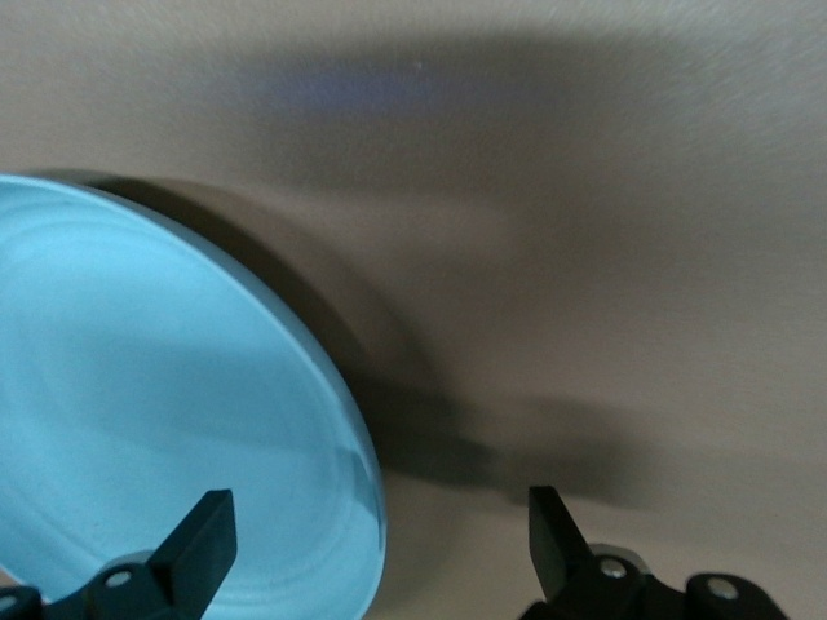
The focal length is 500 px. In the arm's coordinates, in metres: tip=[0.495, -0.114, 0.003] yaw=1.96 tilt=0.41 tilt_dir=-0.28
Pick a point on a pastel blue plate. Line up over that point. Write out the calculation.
Pastel blue plate: pixel (162, 381)
Spot straight below the gripper: (383, 493)
Offset right in the picture ~ -0.081 m
Offset up in the picture ~ 0.029 m
Picture right, in the arm's axes = (cos(yaw), sin(yaw)) = (cos(1.96), sin(1.96)) = (-0.379, 0.925)
Picture up, in the arm's axes = (-sin(yaw), cos(yaw)) = (-0.925, -0.379)
Move = offset right * picture right + offset up * picture up = -0.081 * (-0.379, 0.925) + 0.029 * (-0.925, -0.379) = (0.004, -0.086) m
New position = tip + move = (0.495, -0.114) + (0.004, -0.086) = (0.499, -0.200) m
Distance to move = sqrt(0.004**2 + (-0.086)**2) = 0.086 m
Lined up to begin with (within 0.02 m)? 0.086 >= 0.02, so no
